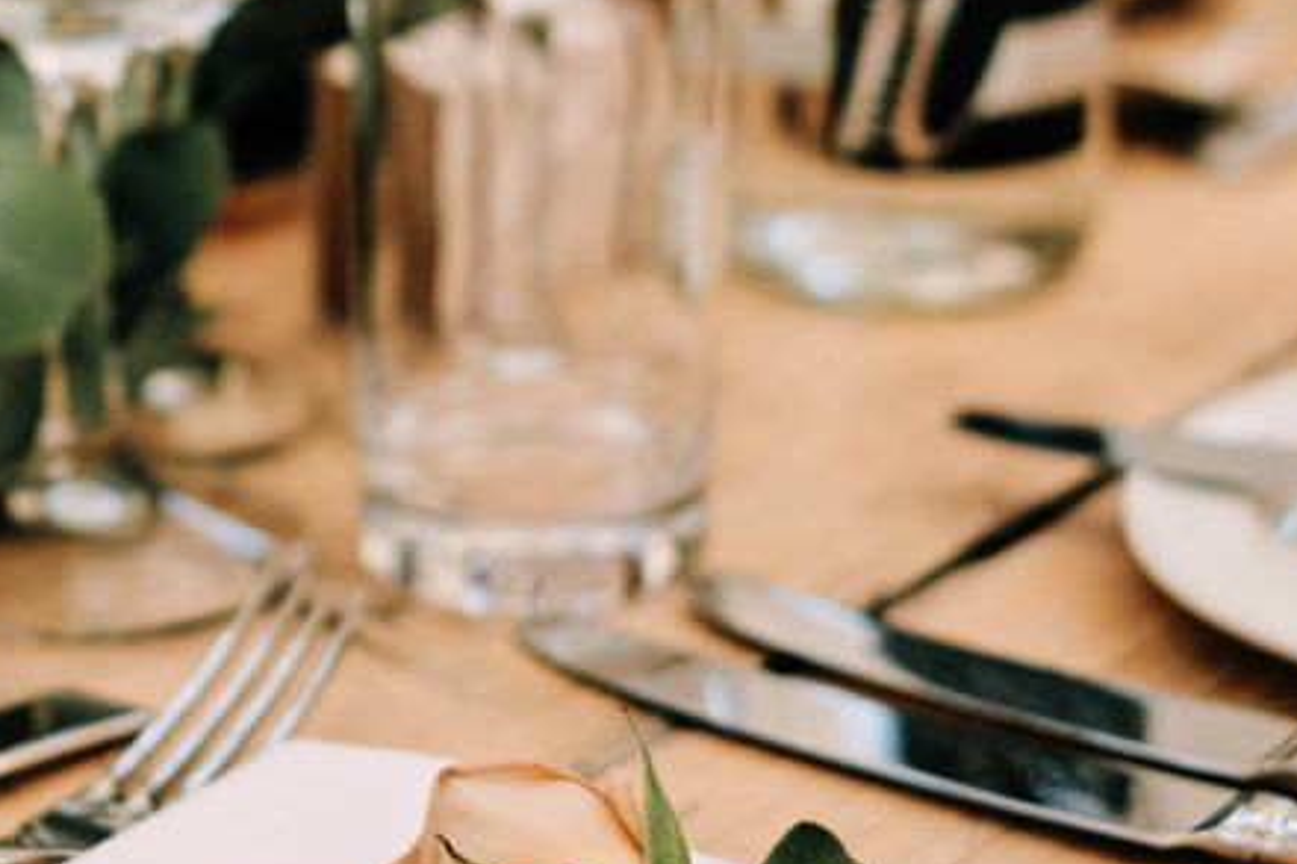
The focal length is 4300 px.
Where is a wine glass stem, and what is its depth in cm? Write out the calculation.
Pixel: (89, 325)
Opposite edges: (78, 60), (81, 473)
Size in the image = √((81 − 78)² + (473 − 60)²) = 413 px
Physical size ≈ 8.5 cm
Distance from the camera = focal length × physical size / size in the image = 4300 × 8.5 / 413 = 88.5 cm
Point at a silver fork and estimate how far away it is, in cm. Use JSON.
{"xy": [125, 794], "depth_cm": 73.7}
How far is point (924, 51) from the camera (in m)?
0.942
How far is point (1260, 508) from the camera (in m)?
0.819
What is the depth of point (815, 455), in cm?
91.5
